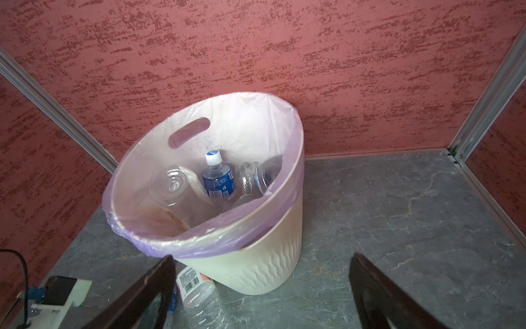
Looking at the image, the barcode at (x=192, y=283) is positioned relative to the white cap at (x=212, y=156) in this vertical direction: down.
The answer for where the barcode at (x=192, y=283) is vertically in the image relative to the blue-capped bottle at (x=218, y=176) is down.
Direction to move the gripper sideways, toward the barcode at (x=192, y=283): left.
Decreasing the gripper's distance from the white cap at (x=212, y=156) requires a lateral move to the left.
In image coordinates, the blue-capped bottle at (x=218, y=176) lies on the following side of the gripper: left.
